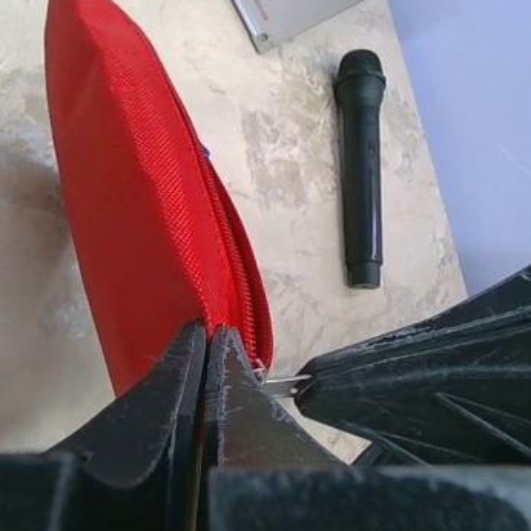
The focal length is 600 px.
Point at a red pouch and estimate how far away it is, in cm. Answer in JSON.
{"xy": [161, 241], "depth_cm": 15.2}
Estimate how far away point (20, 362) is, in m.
0.285
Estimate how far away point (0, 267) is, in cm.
28.7
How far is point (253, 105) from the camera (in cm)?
48.2
